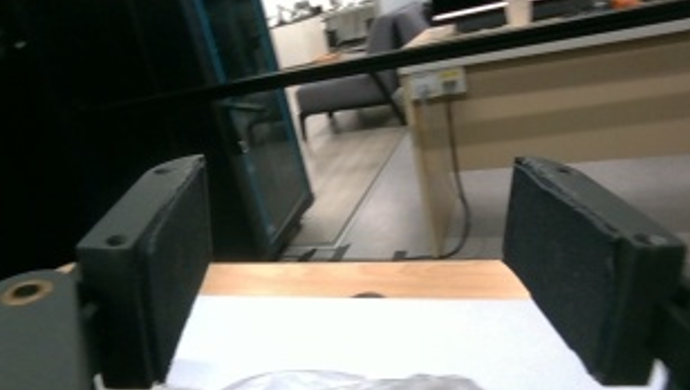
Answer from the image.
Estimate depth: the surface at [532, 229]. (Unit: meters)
0.10
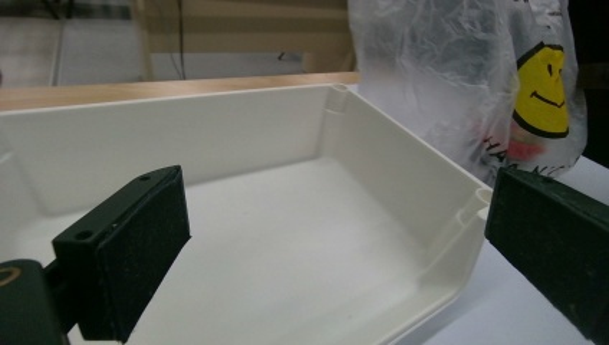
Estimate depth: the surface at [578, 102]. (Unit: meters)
0.31
